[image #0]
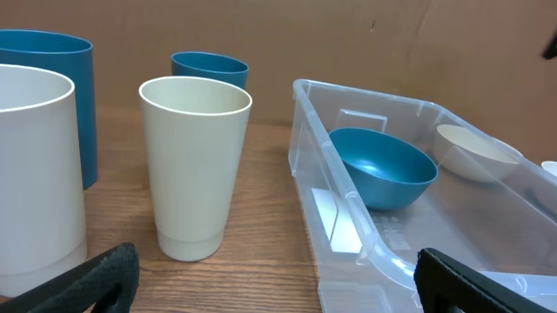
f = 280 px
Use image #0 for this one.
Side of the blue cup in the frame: left.
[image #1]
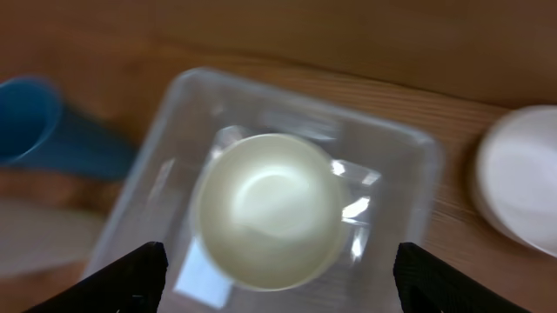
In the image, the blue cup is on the left.
